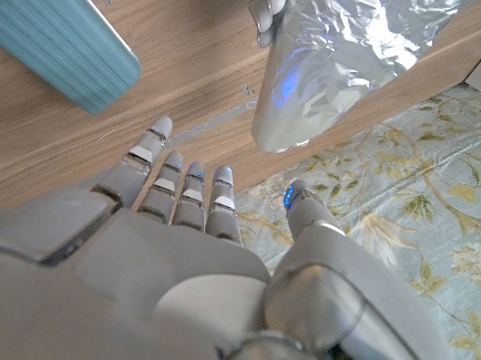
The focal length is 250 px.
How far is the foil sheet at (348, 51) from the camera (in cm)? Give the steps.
Physical span ≈ 10.9 cm
Edge pixels: (276, 33), (411, 67)
Apparent span = √((411 − 276)² + (67 − 33)²) = 139 px
Distance = focal length × physical span / apparent span = 250 × 10.9 / 139 = 19.6 cm
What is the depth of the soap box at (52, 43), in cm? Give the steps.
Physical span ≈ 7.4 cm
Edge pixels: (29, 67), (92, 3)
Apparent span = √((92 − 29)² + (67 − 3)²) = 90 px
Distance = focal length × physical span / apparent span = 250 × 7.4 / 90 = 20.6 cm
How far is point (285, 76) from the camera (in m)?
0.21
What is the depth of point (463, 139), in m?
0.56
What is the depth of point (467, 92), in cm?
67.2
